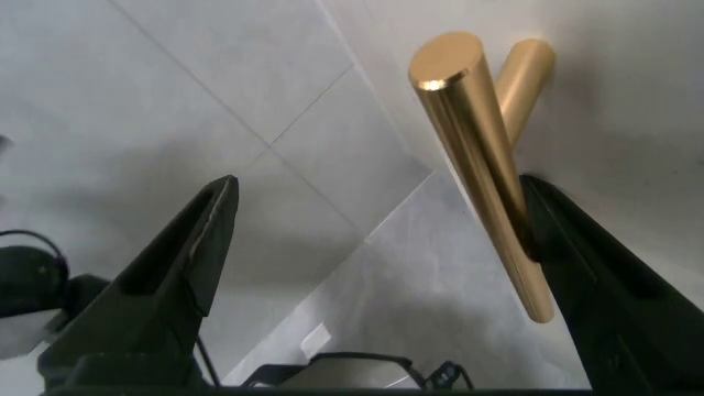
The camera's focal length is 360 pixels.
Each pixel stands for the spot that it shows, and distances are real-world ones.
* **the spot at (285, 41) to the spot at (69, 218) dist:** 41.5 cm
* **viewer distance to the spot at (69, 218):** 53.2 cm
* **the spot at (224, 117) distance from lens:** 54.1 cm
* **direct distance the spot at (250, 362)–the spot at (142, 17):** 79.7 cm
